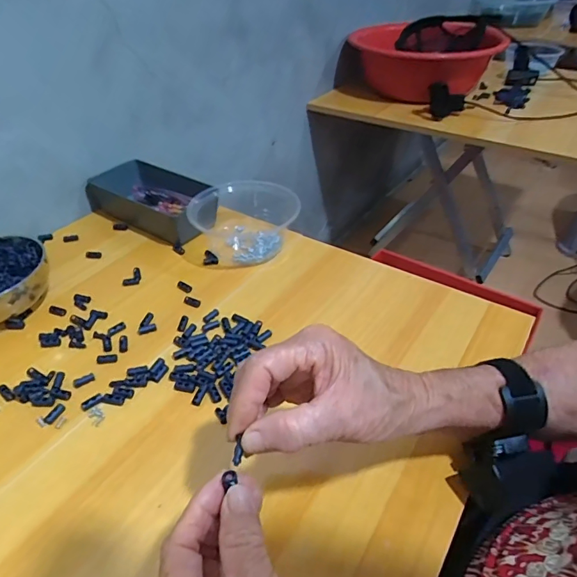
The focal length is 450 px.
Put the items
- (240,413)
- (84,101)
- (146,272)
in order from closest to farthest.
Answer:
(240,413) → (146,272) → (84,101)

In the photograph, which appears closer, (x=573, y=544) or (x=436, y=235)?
(x=573, y=544)

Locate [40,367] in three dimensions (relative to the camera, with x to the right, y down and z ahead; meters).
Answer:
(-0.240, 0.077, 0.432)

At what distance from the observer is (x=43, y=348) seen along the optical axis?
1.477 feet

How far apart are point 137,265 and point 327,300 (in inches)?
9.61

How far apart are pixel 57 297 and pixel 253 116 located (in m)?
0.593

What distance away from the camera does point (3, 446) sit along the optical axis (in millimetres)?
373

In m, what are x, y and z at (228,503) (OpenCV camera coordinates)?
(-0.033, 0.116, 0.241)

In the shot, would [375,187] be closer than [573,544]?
No

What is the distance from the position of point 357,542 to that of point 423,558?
0.147 ft

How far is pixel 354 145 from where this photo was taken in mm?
1315

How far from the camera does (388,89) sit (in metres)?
1.038

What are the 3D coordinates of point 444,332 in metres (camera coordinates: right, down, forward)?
(0.163, 0.047, 0.468)

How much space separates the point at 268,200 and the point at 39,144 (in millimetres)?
302

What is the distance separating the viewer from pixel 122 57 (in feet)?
2.058

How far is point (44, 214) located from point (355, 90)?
768 millimetres

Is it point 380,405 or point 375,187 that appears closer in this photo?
point 380,405

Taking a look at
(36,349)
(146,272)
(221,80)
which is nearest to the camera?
(36,349)

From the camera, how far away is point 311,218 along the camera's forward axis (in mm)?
1211

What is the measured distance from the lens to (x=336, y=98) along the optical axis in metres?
1.061

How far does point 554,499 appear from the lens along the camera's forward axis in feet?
1.149

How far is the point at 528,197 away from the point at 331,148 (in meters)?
0.808

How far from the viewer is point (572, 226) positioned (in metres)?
1.317
